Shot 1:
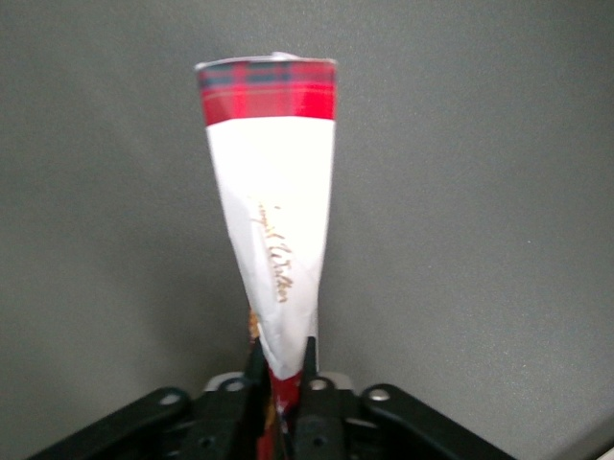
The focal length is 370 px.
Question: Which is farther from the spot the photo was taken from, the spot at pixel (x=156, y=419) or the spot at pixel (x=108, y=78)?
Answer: the spot at pixel (x=108, y=78)

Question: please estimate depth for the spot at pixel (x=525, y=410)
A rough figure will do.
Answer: 229 millimeters

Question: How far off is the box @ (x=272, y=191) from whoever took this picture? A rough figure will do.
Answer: 103 millimeters

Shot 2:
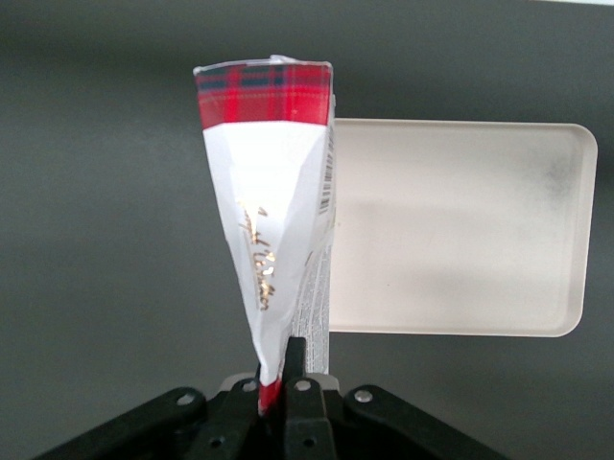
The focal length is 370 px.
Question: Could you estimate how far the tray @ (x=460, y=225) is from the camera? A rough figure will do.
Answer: 466 millimeters

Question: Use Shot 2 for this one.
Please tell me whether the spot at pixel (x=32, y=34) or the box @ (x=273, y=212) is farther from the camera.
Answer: the spot at pixel (x=32, y=34)

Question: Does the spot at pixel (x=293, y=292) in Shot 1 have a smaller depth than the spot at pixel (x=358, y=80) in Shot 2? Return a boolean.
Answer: true

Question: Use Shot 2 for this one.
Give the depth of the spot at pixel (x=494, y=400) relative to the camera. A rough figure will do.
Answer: 489 millimeters

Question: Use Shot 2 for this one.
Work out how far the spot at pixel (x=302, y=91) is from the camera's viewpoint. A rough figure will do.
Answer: 107 millimeters

